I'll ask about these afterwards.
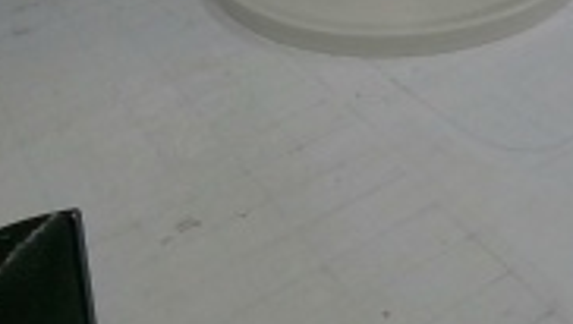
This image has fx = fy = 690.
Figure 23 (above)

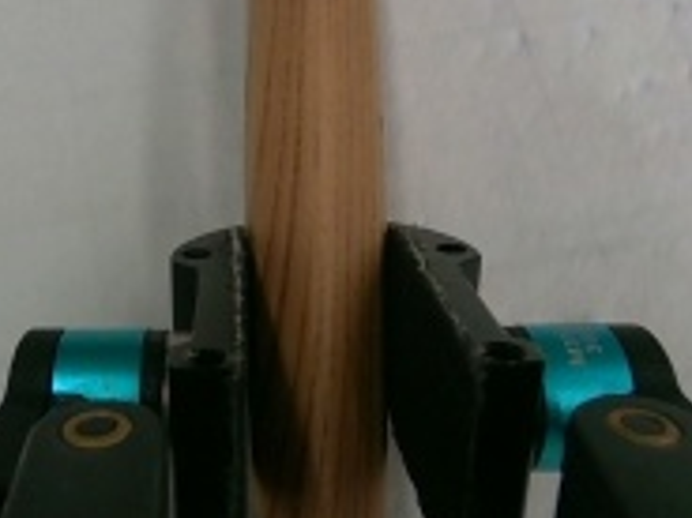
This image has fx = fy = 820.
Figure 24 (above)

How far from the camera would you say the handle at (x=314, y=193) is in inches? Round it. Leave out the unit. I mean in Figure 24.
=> 4
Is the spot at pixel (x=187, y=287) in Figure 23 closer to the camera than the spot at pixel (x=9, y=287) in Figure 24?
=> no
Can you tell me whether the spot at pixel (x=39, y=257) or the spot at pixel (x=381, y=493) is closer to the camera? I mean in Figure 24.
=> spot at pixel (x=381, y=493)
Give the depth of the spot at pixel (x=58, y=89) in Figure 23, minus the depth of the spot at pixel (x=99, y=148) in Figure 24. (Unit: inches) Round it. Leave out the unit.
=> 9
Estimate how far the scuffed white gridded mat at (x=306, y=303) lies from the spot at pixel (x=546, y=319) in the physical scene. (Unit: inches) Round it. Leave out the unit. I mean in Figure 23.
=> 3
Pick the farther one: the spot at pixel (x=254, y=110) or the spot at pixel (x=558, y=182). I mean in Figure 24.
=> spot at pixel (x=558, y=182)
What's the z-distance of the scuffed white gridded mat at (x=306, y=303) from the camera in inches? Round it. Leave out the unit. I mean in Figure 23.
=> 9
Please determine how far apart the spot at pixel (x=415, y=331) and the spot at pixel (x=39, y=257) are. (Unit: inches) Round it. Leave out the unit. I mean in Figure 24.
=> 2
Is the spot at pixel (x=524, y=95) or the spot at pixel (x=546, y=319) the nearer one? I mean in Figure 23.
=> spot at pixel (x=546, y=319)
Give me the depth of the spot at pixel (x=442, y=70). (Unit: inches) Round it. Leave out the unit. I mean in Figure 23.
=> 12
